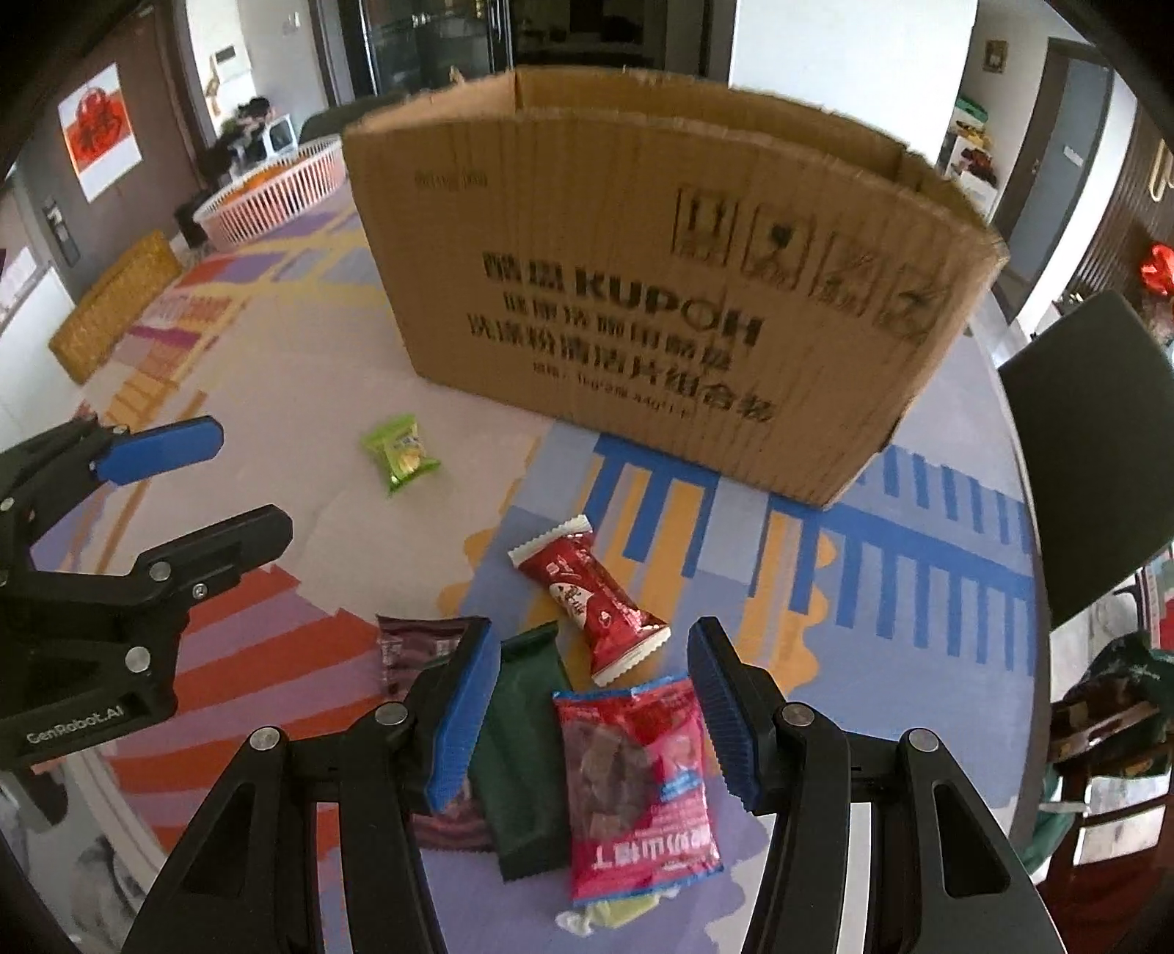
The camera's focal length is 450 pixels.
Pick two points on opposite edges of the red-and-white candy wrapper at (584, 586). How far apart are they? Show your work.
Actual size ≈ 6.1 cm
Edge pixels: (547, 532), (637, 663)
Size in pixels = sqrt((637 - 547)^2 + (663 - 532)^2) = 159 px
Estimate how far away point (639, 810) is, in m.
0.122
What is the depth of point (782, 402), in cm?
14.8
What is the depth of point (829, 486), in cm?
17.4
